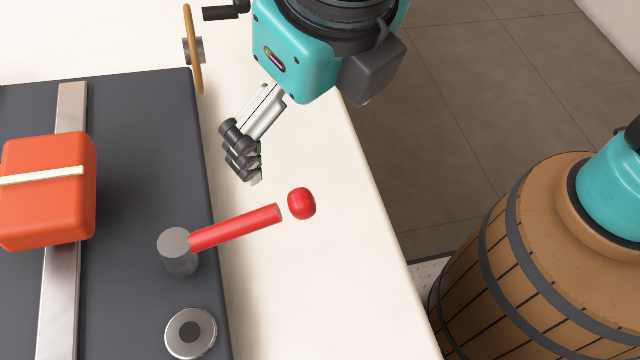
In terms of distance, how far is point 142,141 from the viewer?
60.1 centimetres

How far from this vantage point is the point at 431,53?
7.044 ft

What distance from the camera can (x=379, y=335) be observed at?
20.47 inches

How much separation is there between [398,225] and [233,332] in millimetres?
1147

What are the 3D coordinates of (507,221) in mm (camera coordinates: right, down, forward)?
(344, 76, 801)

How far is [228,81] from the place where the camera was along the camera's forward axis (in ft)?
2.401

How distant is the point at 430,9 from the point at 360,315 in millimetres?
2188

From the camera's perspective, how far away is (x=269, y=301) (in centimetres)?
53.1

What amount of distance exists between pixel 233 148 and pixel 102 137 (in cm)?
39.4

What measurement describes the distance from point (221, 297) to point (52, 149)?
9.96 inches

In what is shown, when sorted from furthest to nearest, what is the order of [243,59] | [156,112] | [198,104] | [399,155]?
[399,155]
[243,59]
[198,104]
[156,112]

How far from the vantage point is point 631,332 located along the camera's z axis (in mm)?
675

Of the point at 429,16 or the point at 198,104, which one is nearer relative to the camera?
the point at 198,104

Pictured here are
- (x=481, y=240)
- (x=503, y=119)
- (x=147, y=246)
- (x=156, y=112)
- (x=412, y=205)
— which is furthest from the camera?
(x=503, y=119)

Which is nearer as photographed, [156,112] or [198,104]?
[156,112]

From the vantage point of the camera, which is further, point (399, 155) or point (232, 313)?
point (399, 155)

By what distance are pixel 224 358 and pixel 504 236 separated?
0.575 m

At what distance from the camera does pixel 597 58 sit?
7.366ft

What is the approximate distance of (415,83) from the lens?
6.615ft

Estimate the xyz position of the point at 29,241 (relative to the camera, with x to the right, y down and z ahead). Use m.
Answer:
(-0.300, 0.064, 0.451)

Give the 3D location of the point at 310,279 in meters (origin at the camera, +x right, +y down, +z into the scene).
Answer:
(-0.012, 0.126, 0.551)

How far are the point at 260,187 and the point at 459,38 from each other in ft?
6.379

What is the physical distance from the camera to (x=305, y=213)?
1.464 feet
